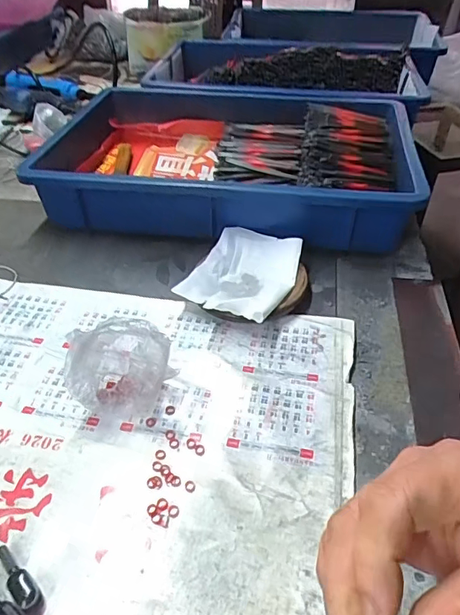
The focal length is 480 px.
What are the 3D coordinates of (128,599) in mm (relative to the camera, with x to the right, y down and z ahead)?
(-58, 168, 275)

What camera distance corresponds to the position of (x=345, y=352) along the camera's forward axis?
0.41m

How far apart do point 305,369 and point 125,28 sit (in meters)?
0.97

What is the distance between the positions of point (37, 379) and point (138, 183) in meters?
0.22

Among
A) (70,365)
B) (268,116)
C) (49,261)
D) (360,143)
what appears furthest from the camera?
(268,116)

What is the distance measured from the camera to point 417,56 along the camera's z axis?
3.067 feet

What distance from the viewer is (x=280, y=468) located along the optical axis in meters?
0.33

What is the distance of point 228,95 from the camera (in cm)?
71.6

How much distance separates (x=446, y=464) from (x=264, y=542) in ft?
0.51

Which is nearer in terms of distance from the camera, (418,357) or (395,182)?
(418,357)

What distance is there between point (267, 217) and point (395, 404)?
0.23 m

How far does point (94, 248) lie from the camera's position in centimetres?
54.5

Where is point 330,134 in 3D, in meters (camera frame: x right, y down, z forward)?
(0.119, -0.204, 0.567)

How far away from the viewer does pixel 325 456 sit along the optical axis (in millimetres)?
340

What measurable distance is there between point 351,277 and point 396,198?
8.9 centimetres

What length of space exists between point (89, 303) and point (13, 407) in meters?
0.13

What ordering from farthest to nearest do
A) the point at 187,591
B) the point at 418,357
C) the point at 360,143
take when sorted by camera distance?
the point at 360,143 → the point at 418,357 → the point at 187,591

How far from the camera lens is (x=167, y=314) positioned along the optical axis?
45.6 centimetres

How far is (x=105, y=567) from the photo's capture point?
0.29 m

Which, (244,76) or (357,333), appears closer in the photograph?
(357,333)

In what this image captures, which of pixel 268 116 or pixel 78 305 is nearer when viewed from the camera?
pixel 78 305

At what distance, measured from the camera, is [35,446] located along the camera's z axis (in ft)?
1.16

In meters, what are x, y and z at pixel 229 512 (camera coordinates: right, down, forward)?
(0.000, 0.133, 0.312)
